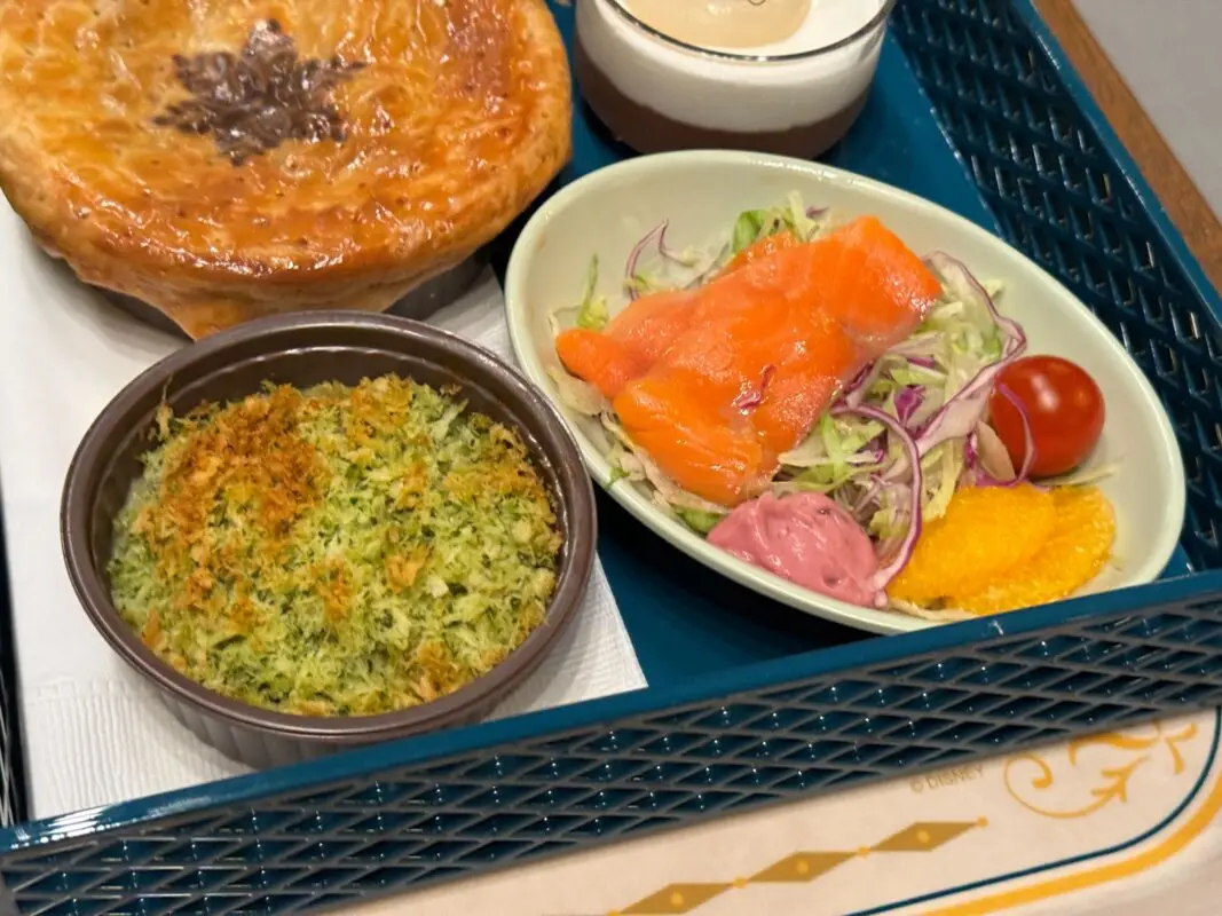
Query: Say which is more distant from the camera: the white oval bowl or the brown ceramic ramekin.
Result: the white oval bowl
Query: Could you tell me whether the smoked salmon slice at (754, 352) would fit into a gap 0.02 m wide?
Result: no
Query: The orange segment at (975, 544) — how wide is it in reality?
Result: about 0.021 m
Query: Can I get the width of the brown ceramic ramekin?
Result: about 0.110 m
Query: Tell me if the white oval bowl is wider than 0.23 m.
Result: no
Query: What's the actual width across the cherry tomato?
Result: about 0.026 m
